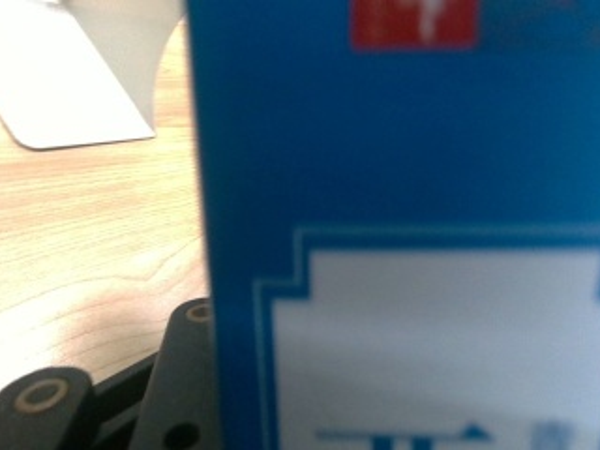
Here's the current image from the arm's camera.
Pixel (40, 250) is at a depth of 19 centimeters.
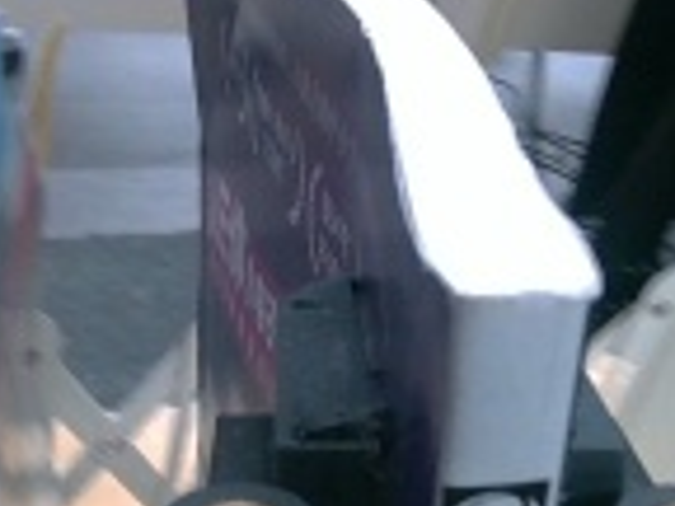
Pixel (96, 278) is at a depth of 159 centimeters.
